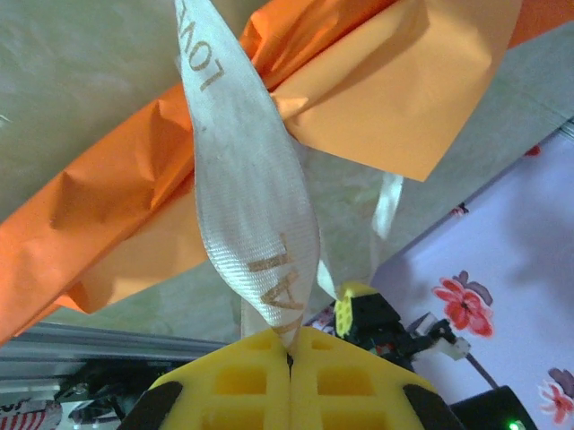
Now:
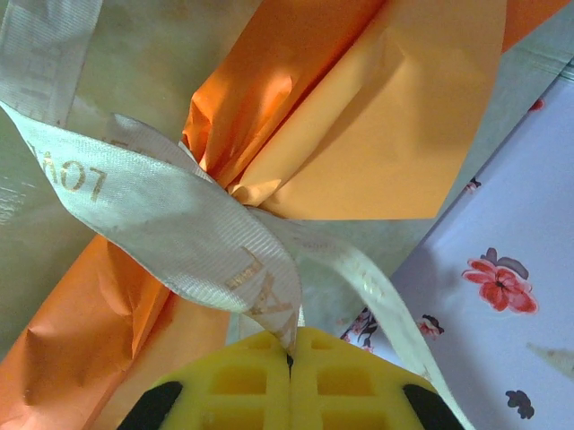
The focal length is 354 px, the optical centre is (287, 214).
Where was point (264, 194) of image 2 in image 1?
[289, 110]
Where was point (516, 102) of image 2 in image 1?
[516, 140]
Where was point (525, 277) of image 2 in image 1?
[488, 303]
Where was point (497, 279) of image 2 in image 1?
[463, 300]
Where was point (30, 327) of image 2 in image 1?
[66, 170]
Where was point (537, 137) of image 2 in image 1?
[529, 180]
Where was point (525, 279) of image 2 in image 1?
[488, 305]
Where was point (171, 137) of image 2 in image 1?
hidden
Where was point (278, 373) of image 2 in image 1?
on the gripper
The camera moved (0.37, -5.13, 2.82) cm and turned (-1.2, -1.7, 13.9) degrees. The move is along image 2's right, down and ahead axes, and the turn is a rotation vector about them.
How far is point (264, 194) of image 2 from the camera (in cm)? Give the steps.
Same point in image 1: (289, 110)
Lens distortion: small
Corrected for the turn = (289, 110) rotated by (1.2, 1.7, -13.9) degrees = (273, 103)
Parallax in y = 103 - 194 = -91 px
Pixels from centre = 103 - 214 = -111 px
Depth = (focal length · move down - pixels from centre · move ahead) / parallax = (354 · (-5.13) - (-111) · 2.82) / (-91) = (-1816.02 - (-313.02)) / (-91) = -1503 / (-91) = 16.5 cm
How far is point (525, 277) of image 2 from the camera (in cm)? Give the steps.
Same point in image 1: (488, 303)
Lens distortion: small
Corrected for the turn = (488, 303) rotated by (1.2, 1.7, -13.9) degrees = (516, 244)
Parallax in y = 244 - 277 = -33 px
Pixels from centre = 244 - 214 = 30 px
Depth = (focal length · move down - pixels from centre · move ahead) / parallax = (354 · (-5.13) - 30 · 2.82) / (-33) = (-1816.02 - 84.6) / (-33) = -1900.62 / (-33) = 57.6 cm
